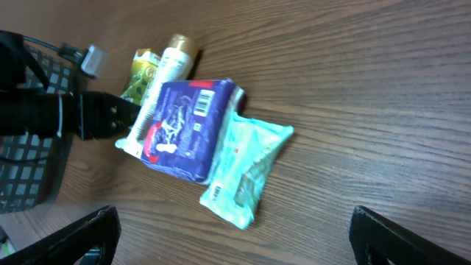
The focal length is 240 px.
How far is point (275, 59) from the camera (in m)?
0.32
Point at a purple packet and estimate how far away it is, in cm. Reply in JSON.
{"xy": [196, 103], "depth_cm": 29.1}
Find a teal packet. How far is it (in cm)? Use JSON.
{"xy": [255, 138], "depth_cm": 27.6}
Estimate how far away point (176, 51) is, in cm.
36.0
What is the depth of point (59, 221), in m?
0.53
